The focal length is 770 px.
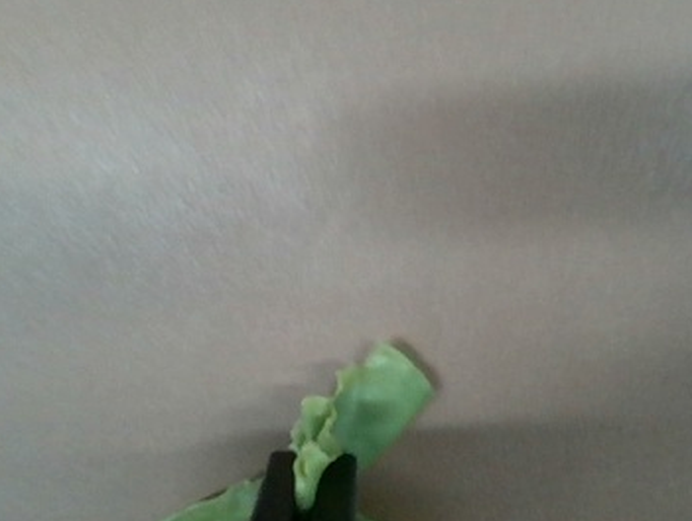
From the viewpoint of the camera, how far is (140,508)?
17.7 centimetres

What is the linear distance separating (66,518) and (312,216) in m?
0.092

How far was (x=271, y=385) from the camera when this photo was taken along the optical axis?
169 millimetres

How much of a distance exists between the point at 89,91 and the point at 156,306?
1.94 inches

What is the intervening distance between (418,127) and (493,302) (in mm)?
40

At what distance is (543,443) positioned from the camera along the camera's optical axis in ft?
0.536

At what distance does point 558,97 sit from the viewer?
6.06 inches

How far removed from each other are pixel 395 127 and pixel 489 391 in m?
0.059

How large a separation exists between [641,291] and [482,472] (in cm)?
5.1

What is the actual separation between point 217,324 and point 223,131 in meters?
0.042

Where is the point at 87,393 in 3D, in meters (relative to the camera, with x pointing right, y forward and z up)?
(-0.058, 0.175, -0.030)

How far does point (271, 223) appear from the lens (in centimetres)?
16.5

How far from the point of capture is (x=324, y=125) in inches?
6.32

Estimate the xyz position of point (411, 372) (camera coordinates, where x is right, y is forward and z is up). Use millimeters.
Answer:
(14, 164, -24)

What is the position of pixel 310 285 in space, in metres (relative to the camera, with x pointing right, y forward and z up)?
(-0.008, 0.165, -0.005)

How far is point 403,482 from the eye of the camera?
6.63 inches

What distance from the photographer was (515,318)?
16.1cm

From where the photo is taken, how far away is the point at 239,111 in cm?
16.2
